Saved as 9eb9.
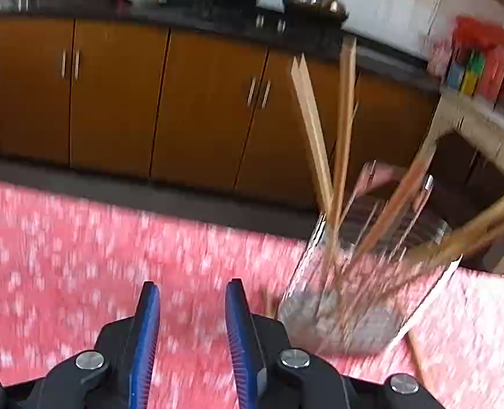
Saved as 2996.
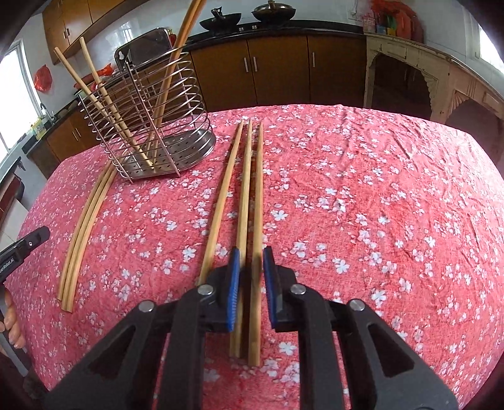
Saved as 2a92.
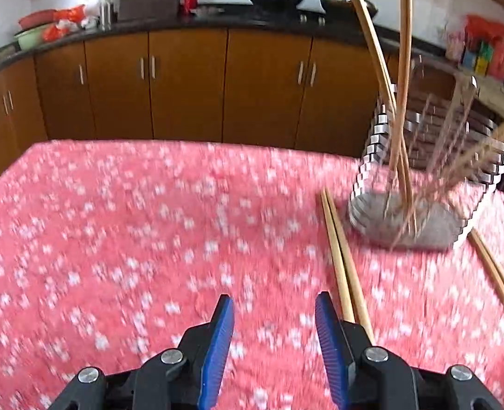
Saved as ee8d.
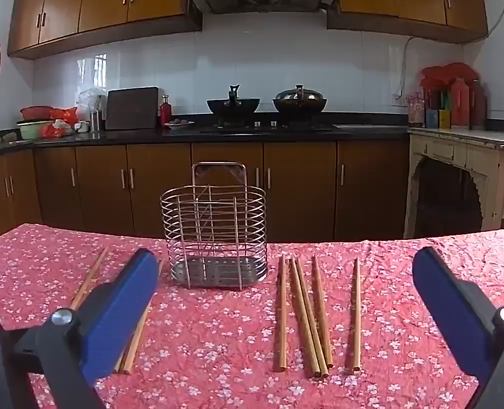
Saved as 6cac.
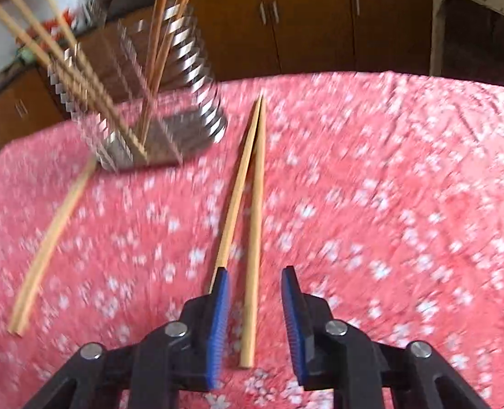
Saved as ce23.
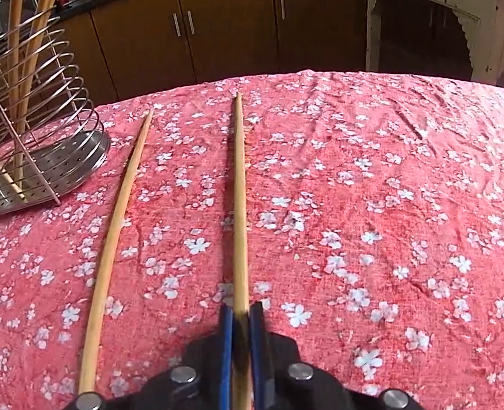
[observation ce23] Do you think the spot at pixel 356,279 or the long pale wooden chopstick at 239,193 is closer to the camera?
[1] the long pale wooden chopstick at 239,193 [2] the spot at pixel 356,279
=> 2
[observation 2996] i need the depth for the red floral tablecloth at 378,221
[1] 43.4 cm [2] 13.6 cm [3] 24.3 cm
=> 2
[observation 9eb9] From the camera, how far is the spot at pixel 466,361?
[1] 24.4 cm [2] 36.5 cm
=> 2
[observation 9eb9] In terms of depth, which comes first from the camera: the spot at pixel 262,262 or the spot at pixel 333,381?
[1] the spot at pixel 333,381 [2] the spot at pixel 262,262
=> 1
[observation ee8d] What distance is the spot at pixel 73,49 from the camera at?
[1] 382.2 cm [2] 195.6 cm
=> 2
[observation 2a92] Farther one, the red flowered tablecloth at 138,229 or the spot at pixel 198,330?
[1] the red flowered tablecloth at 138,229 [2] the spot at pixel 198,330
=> 1
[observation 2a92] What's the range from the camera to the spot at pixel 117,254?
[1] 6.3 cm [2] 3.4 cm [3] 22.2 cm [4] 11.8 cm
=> 3
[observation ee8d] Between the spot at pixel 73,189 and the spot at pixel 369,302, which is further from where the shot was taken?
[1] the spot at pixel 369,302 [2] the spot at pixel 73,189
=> 2
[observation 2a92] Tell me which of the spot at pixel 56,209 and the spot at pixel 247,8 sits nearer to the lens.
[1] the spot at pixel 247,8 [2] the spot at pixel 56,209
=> 2
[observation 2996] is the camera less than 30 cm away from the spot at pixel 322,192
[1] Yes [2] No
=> 1
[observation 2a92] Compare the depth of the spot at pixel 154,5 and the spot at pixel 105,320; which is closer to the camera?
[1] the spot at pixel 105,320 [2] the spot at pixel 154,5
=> 1
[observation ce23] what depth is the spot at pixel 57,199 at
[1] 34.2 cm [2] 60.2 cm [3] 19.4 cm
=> 3
